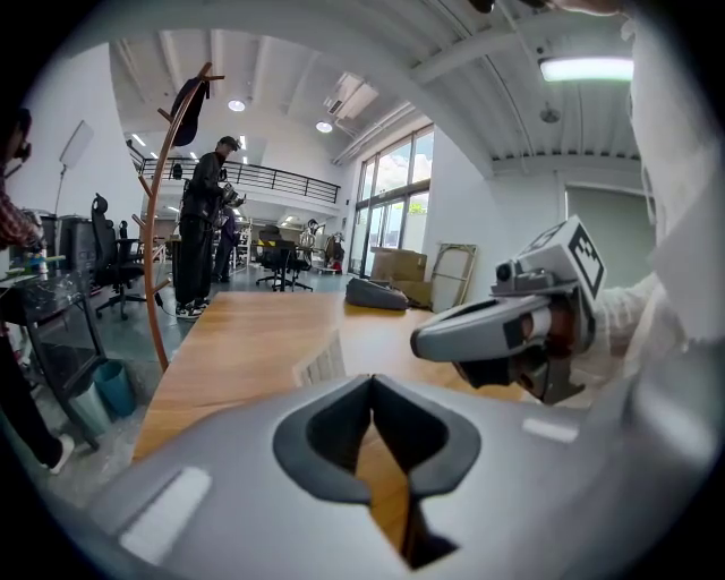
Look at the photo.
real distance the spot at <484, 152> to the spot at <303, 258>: 3.1 m
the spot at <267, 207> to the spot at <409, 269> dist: 5.6 m
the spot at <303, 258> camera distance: 2.5 m
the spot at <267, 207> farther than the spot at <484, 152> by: 3.5 m
